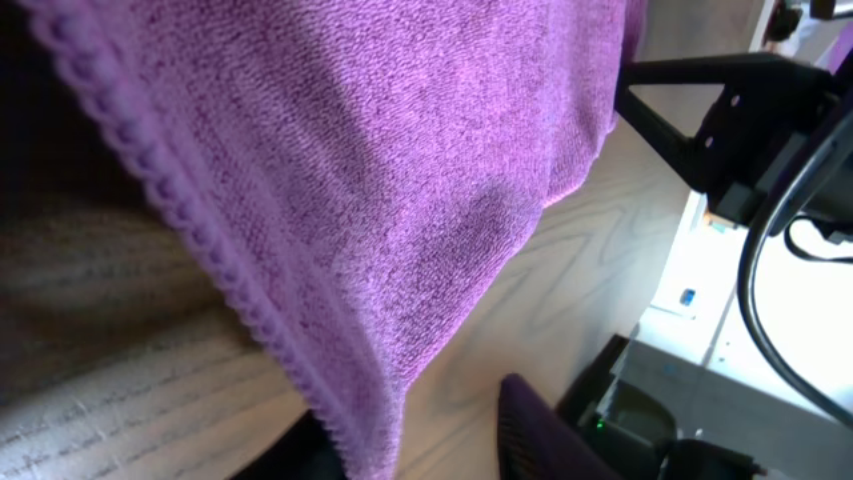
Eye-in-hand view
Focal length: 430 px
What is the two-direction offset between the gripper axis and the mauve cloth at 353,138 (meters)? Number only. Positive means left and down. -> [0.017, -0.048]
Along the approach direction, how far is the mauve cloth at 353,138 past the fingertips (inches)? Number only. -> 1.3
